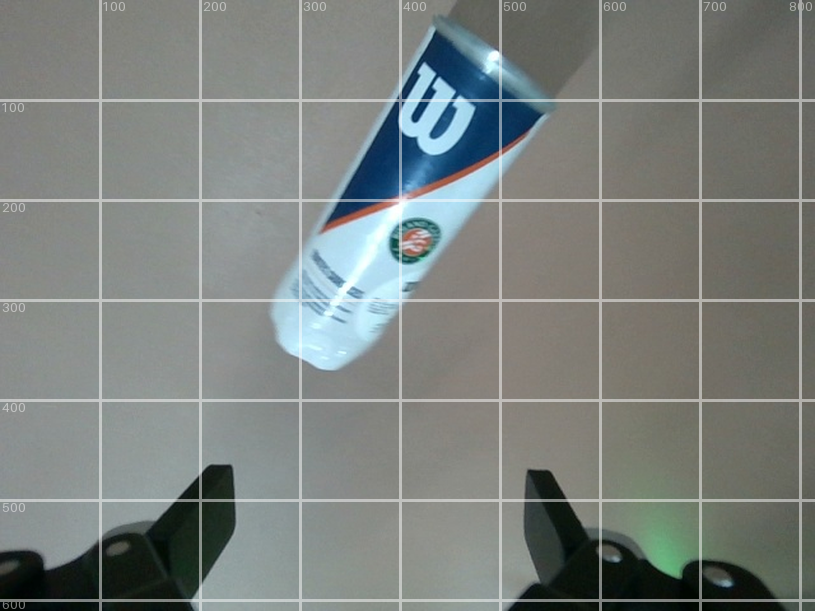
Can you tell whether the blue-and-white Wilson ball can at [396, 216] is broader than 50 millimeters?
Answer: Yes
